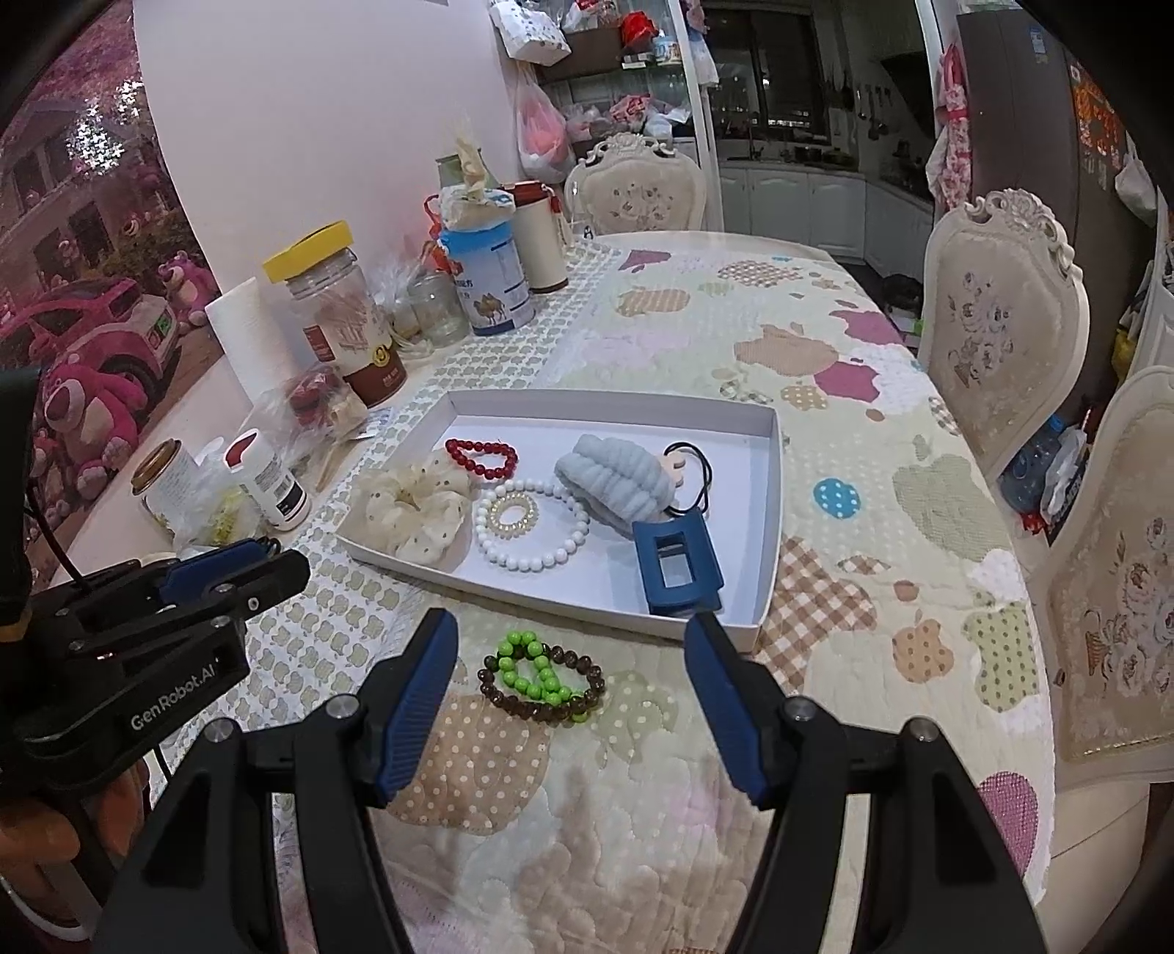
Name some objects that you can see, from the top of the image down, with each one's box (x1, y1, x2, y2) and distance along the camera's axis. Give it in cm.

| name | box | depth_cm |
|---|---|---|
| ornate beige chair | [564, 132, 706, 234] | 122.2 |
| plastic jar yellow lid | [263, 221, 353, 283] | 40.3 |
| blue milk powder can | [439, 221, 535, 336] | 58.0 |
| red bead bracelet | [445, 439, 518, 480] | 38.6 |
| white bead bracelet | [474, 478, 590, 572] | 33.8 |
| blue hair claw clip | [632, 508, 724, 616] | 28.5 |
| brown bead bracelet | [478, 632, 605, 724] | 24.8 |

